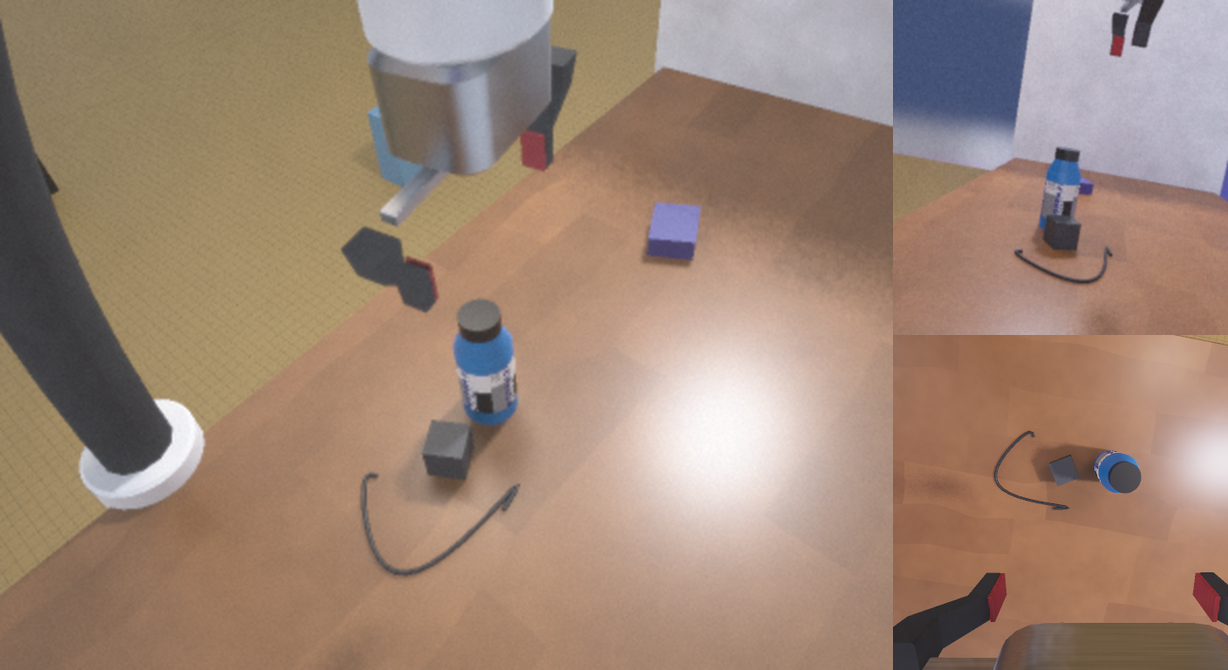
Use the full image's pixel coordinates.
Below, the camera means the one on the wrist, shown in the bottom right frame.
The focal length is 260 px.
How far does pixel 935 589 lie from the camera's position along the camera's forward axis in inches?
15.42

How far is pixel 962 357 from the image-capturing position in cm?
31.4

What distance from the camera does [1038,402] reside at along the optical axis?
0.32 m

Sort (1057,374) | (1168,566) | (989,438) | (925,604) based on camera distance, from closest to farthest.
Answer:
(1057,374), (989,438), (1168,566), (925,604)

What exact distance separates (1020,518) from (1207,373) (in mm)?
302

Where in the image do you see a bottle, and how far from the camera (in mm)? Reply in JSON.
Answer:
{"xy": [1119, 472], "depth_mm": 243}

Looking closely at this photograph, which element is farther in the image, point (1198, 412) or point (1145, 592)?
point (1145, 592)

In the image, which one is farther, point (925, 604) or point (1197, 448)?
point (925, 604)

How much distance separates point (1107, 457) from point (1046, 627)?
224mm

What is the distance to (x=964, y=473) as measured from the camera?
0.35 meters

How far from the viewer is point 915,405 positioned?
0.33 metres

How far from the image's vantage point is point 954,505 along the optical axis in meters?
0.36

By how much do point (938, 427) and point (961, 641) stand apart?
32.1 cm

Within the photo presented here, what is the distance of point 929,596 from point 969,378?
0.31m

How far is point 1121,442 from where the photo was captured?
33.3 centimetres

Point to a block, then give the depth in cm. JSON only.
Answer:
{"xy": [1064, 470], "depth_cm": 31.5}

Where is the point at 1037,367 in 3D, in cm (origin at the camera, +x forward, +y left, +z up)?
(31.4, 2.8, 16.3)

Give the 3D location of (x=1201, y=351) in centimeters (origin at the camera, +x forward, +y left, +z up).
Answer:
(30.4, -17.0, 18.2)

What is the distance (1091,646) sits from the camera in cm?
6.7
